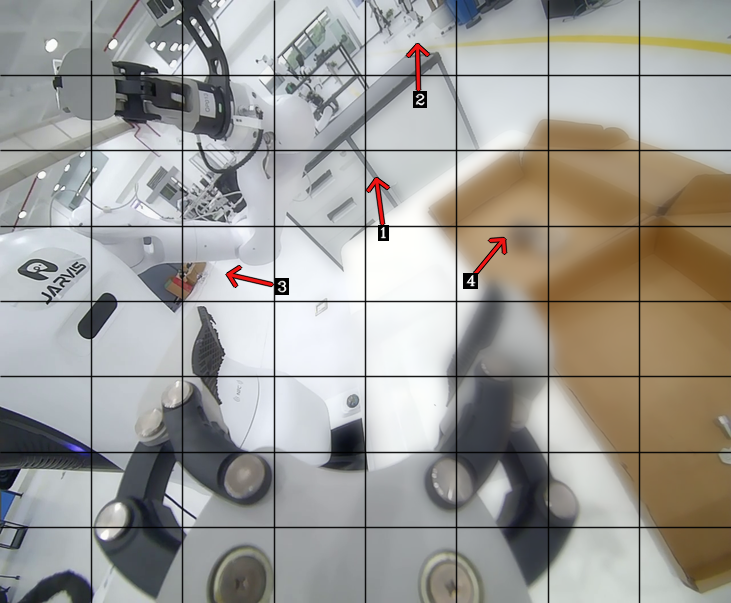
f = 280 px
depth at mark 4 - 52 cm
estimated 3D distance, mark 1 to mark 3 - 433 cm
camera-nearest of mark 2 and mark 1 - mark 1
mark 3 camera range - 477 cm
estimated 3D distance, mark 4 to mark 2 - 545 cm
